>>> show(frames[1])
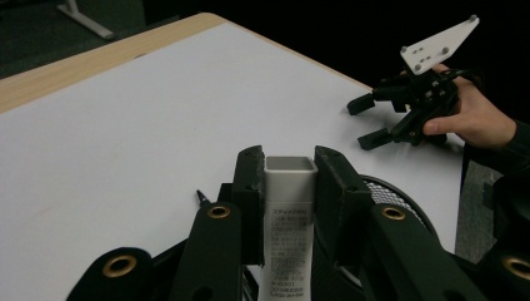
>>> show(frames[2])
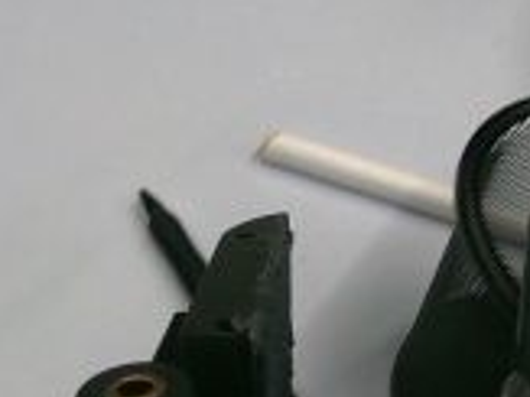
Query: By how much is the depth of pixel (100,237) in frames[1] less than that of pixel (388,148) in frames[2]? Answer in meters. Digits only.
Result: 0.062
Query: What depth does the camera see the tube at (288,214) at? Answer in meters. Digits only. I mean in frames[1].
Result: 0.098
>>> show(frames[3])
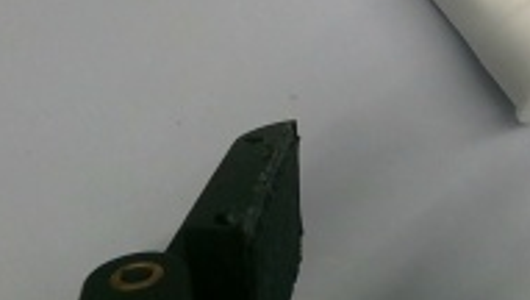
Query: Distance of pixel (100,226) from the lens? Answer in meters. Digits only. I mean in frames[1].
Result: 0.248
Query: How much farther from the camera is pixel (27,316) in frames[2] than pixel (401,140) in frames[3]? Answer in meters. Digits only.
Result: 0.092
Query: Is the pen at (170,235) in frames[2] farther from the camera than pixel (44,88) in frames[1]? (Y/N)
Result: N
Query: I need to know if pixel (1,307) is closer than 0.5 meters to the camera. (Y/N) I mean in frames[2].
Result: Y
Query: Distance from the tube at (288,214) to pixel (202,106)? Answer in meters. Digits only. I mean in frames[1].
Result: 0.312
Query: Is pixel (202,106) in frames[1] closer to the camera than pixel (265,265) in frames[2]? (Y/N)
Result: N
